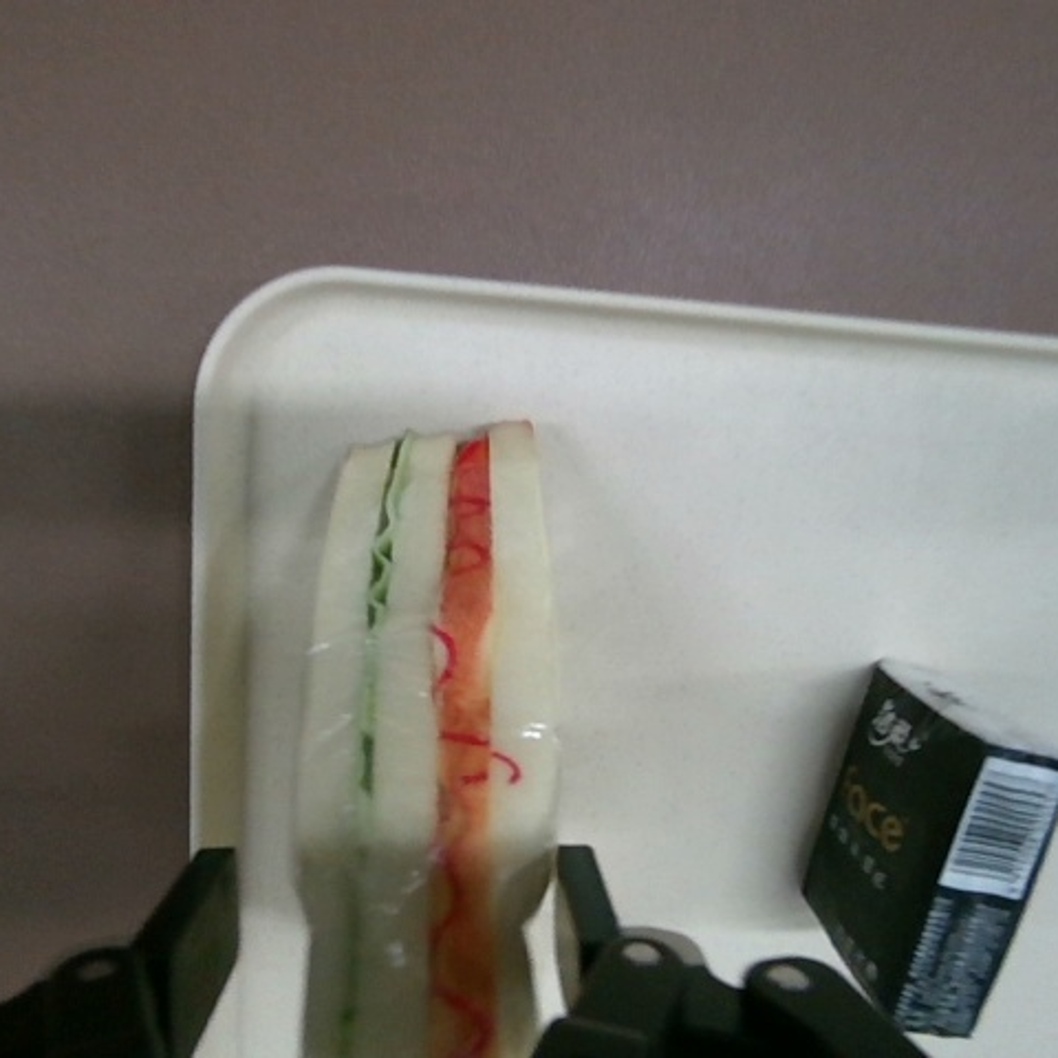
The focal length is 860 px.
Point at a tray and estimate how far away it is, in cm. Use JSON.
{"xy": [794, 501], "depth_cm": 23.0}
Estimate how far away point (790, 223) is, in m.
0.216
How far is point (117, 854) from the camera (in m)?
0.236
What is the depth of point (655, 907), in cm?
24.9
